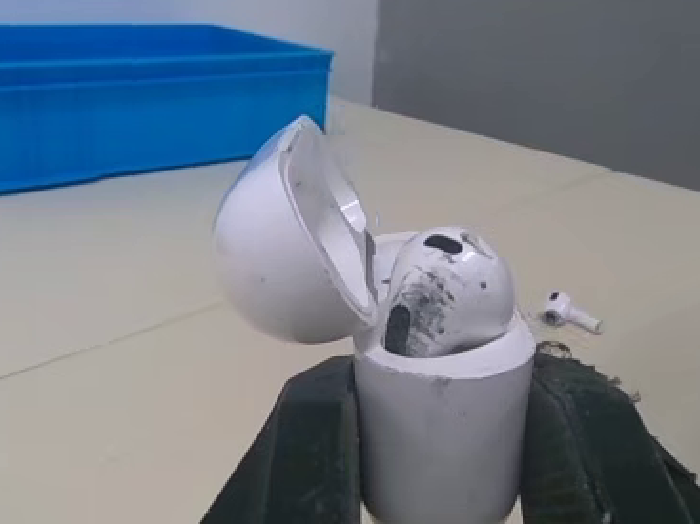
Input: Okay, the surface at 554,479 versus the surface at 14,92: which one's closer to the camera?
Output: surface at 554,479
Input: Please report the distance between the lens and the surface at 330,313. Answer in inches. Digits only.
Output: 3.1
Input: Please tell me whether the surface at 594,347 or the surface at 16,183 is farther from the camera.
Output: surface at 16,183
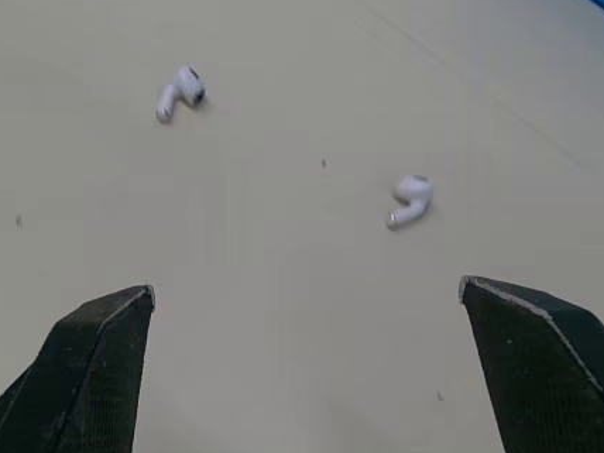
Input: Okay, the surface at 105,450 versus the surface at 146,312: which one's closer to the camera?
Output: surface at 105,450
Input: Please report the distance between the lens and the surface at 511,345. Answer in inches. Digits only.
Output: 3.4
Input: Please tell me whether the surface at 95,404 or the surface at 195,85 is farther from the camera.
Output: surface at 195,85
